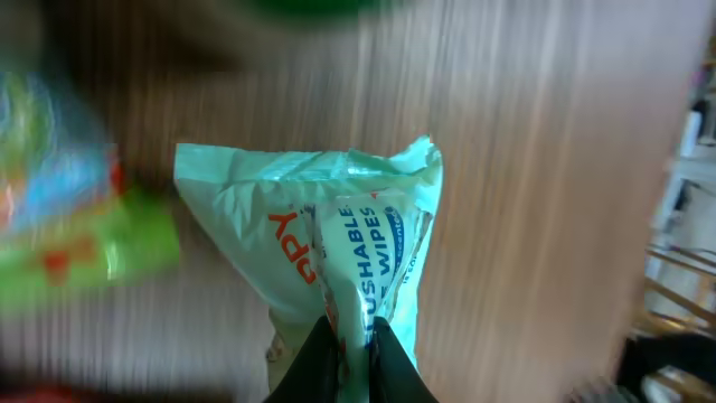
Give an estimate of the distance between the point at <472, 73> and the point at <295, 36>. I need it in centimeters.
Best guess: 11.5 centimeters.

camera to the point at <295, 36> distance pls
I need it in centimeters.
I'd say 17.0 centimeters.

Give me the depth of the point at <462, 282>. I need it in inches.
About 10.5 inches.

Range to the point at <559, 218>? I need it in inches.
Maybe 11.8 inches.

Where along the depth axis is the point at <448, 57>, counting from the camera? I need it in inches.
About 8.4 inches.

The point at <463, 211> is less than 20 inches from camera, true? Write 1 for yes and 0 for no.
1

